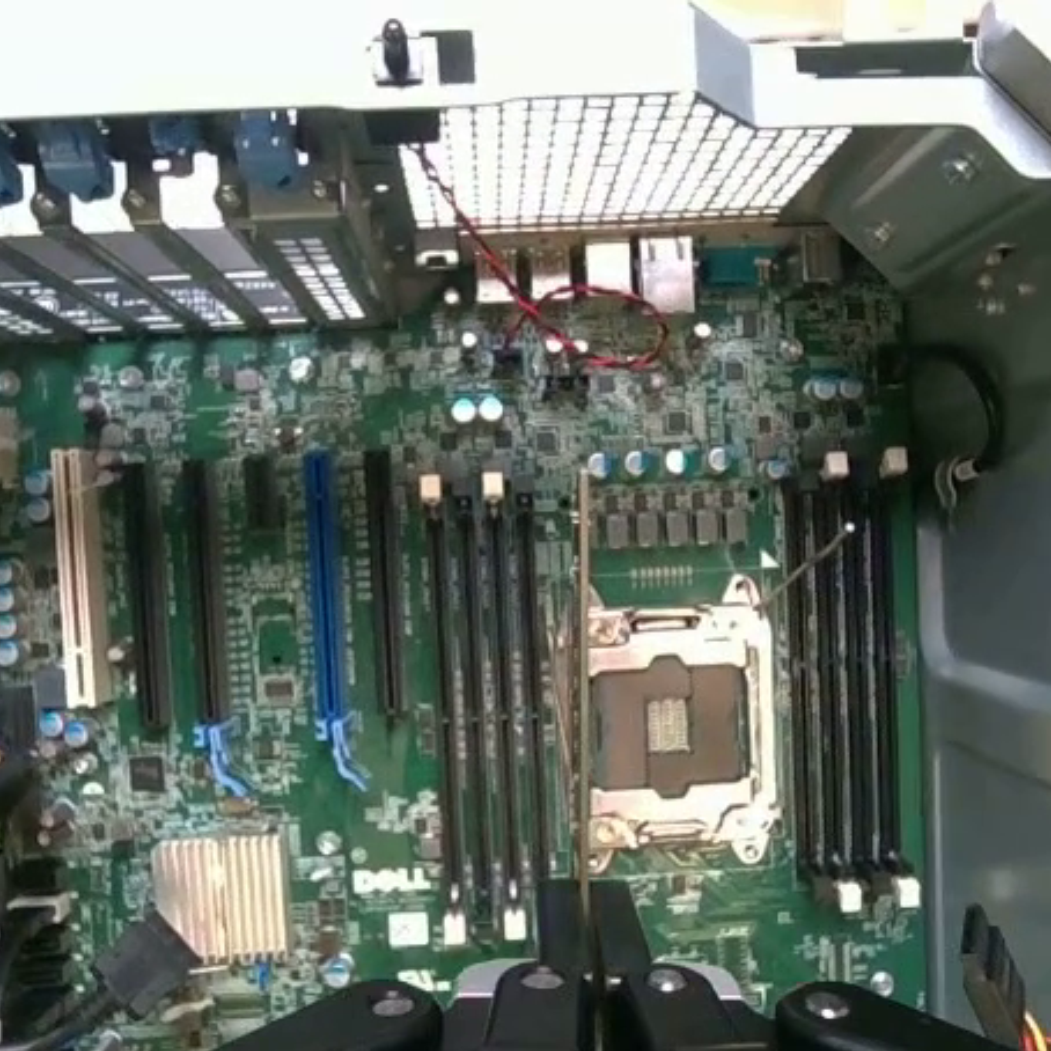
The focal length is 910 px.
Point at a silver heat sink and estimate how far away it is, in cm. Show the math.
Pixel: (221, 894)
Opposite edges: (153, 903), (285, 892)
Apparent size = √((285 − 153)² + (903 − 892)²) = 132 px
True size ≈ 4.6 cm
Distance from the camera = focal length × true size / apparent size = 910 × 4.6 / 132 = 31.7 cm
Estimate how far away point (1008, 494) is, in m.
0.271
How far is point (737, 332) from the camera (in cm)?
32.1
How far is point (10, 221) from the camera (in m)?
0.208
